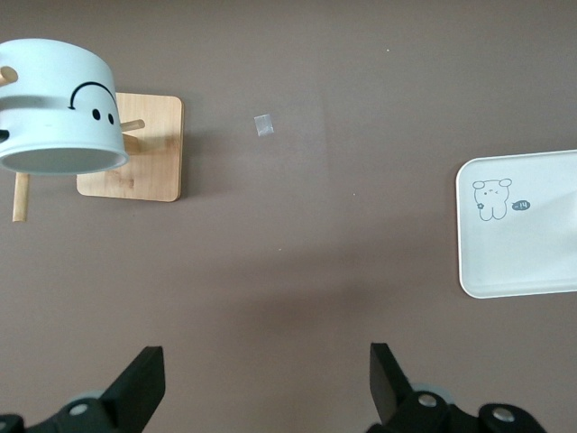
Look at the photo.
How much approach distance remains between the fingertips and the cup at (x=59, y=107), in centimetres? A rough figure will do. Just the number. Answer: 11
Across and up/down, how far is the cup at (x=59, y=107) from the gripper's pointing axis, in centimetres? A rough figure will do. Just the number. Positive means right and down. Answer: -16, -14
